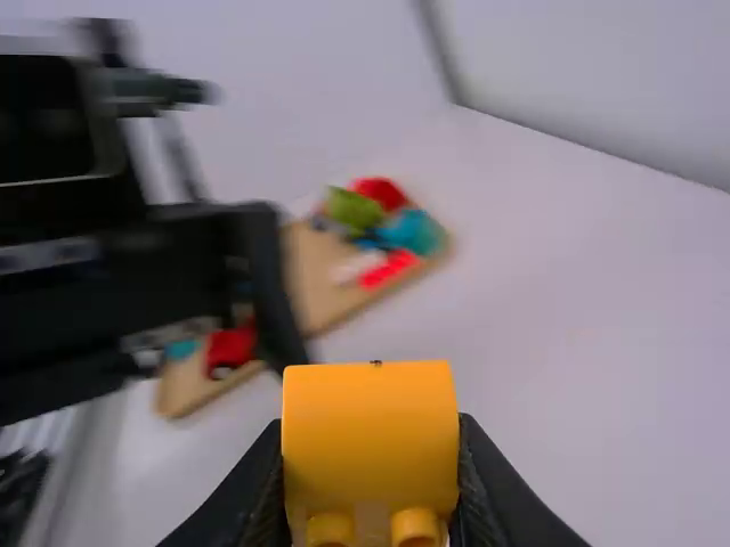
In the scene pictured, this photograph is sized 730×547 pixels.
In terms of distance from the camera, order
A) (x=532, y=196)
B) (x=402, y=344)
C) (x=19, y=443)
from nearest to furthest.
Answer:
(x=402, y=344) → (x=532, y=196) → (x=19, y=443)

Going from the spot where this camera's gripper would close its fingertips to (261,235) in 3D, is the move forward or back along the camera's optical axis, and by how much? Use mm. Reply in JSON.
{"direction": "forward", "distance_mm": 72}

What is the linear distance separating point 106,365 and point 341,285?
0.336 meters

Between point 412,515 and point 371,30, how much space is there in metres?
0.778

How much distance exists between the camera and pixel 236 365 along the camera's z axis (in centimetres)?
47.1

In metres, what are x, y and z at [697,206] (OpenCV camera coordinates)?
(0.274, -0.060, 0.366)

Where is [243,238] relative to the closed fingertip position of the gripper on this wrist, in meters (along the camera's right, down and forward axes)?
(-0.047, -0.050, 0.072)

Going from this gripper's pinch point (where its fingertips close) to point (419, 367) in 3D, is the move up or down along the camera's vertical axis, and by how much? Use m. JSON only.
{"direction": "up", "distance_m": 0.018}

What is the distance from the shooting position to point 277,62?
69.5 cm

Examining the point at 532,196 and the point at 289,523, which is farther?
the point at 532,196

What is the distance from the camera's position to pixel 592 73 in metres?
0.459

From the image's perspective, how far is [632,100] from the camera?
1.416 ft

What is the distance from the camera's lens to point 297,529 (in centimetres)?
8.3

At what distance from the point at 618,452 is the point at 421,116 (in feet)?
2.159

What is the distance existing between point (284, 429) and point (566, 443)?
0.247 metres

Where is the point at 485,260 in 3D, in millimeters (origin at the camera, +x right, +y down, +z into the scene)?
(115, -18, 432)

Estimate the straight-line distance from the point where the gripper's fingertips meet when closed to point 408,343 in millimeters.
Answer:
305

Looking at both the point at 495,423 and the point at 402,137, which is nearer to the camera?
the point at 495,423

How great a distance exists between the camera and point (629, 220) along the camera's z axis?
0.387 meters

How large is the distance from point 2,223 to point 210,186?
2.097ft

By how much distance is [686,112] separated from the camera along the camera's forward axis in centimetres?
38.6

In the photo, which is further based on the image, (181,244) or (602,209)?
(602,209)

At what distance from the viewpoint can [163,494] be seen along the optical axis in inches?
15.57

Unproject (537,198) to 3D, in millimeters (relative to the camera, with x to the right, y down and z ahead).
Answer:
(179, -84, 466)

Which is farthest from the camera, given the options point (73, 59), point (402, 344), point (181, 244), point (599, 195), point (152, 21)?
point (152, 21)

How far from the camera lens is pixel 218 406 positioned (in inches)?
17.79

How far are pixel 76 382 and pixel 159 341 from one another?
0.033 metres
